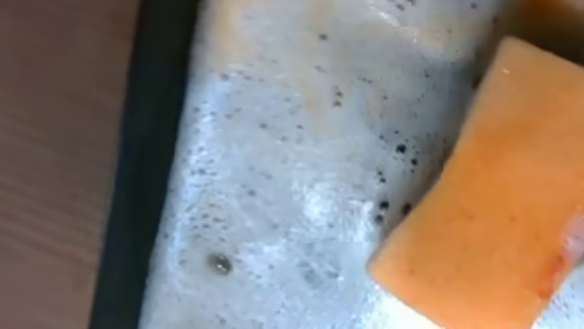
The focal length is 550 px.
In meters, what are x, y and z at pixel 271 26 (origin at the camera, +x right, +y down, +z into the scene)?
(-0.006, -0.046, 0.185)

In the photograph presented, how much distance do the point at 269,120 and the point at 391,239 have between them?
0.194 ft

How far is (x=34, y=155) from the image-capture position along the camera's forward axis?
23.7cm

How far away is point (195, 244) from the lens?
0.713ft

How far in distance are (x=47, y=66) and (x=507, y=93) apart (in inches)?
6.67

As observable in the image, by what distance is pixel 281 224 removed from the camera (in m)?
0.206

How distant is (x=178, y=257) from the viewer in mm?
221

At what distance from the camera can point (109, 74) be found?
0.218m

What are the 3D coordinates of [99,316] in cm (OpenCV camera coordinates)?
(-7.7, 6.2, 24.0)

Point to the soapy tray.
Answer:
(163, 118)

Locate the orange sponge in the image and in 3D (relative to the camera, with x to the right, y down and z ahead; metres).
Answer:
(522, 190), at (0.069, 0.008, 0.154)

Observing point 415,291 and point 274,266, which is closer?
point 415,291

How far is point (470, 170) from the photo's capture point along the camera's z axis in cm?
15.9

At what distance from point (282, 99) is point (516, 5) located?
0.083m

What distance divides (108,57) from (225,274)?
0.092 m

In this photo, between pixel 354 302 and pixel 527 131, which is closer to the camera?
pixel 527 131

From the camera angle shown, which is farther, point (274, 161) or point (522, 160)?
point (274, 161)

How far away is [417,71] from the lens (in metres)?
0.176

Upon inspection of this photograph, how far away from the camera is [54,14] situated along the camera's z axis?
0.217 m
